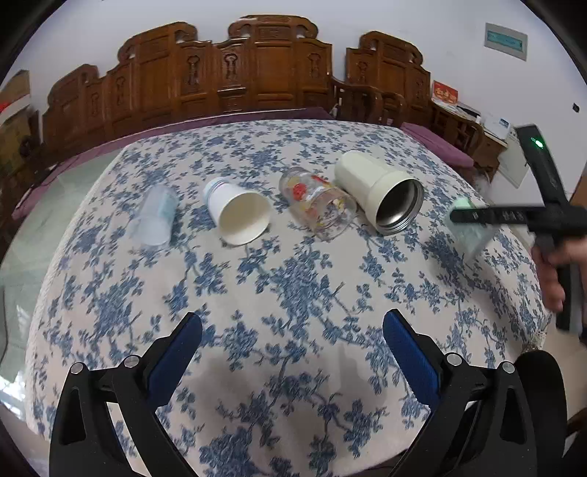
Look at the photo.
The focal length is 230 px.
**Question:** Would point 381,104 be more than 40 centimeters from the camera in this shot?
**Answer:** Yes

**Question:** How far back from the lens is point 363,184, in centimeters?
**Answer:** Maybe 28.7 centimeters.

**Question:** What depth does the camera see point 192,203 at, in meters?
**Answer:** Somewhere near 0.332 meters.

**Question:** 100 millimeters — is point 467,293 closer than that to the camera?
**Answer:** No

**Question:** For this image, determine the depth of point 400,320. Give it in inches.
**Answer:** It's 3.9 inches away.

